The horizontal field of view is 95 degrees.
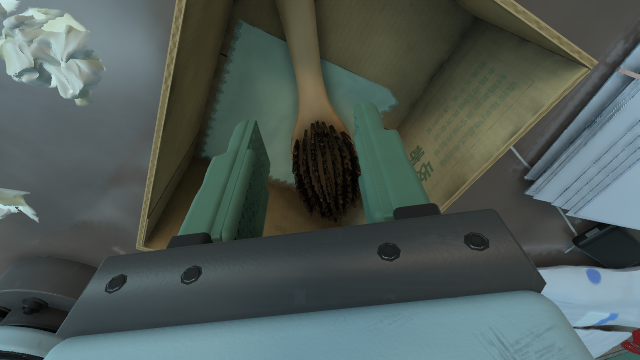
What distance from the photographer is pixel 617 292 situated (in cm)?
37.9

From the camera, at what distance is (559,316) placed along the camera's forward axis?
0.047m

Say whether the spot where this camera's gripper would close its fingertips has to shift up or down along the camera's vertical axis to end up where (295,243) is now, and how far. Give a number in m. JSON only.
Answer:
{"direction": "down", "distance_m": 0.037}

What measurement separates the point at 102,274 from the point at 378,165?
0.083m

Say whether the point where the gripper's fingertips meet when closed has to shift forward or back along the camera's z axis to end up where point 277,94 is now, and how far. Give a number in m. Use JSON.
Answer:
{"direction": "forward", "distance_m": 0.084}

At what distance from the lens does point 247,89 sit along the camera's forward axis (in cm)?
23.3

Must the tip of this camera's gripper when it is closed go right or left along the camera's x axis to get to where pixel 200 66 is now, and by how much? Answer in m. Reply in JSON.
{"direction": "left", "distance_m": 0.063}

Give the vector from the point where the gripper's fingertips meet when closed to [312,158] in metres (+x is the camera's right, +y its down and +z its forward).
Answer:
(0.000, 0.005, 0.085)

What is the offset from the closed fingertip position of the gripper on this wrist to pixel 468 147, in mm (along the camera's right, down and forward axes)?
(93, 4, 21)

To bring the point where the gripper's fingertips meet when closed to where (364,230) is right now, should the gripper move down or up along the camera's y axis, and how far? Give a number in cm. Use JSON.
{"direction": "down", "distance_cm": 3.4}

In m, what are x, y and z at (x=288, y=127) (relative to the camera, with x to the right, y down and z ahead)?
(-0.027, -0.046, 0.255)

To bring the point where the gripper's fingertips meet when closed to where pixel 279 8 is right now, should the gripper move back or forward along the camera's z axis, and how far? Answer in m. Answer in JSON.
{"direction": "forward", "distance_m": 0.034}

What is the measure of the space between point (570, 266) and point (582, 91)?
0.252 m

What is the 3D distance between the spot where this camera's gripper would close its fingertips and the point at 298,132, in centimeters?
9.1

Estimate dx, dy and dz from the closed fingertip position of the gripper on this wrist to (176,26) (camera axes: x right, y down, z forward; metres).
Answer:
(-0.049, -0.035, -0.040)

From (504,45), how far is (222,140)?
0.718 ft

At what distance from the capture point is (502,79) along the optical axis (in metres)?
0.166

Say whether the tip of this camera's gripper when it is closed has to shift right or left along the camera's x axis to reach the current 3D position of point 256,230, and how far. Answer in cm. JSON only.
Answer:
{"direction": "left", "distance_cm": 2.0}

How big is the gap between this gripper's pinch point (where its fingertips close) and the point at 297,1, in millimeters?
93

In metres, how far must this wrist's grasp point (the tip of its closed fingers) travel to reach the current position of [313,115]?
0.085
